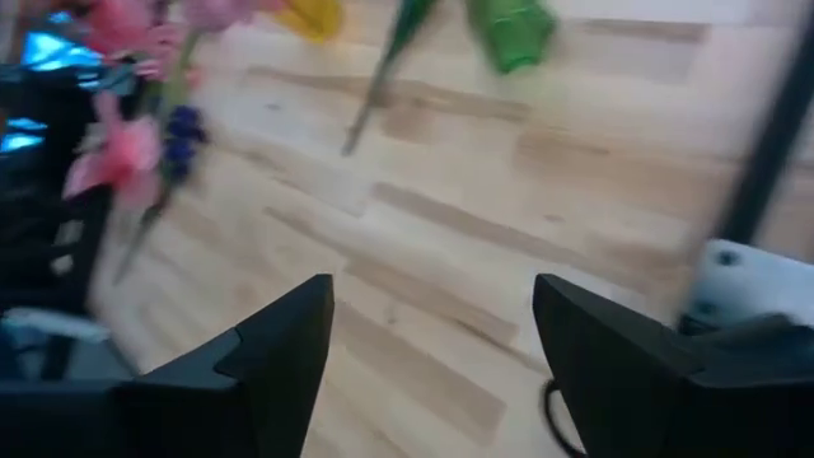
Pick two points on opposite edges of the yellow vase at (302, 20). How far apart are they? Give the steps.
Real size ~ 7.2 cm
Endpoints: (276, 20), (341, 20)
Size in pixels = 341 - 276 = 65 px
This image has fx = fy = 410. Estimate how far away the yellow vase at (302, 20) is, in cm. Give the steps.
Distance = focal length * real size / size in pixels = 410 * 7.2 / 65 = 45.4 cm
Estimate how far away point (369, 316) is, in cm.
40.6
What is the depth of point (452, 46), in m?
0.38
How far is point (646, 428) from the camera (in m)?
0.07
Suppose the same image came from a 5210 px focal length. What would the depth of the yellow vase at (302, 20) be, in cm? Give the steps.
Distance = focal length * real size / size in pixels = 5210 * 7.2 / 65 = 577.1 cm
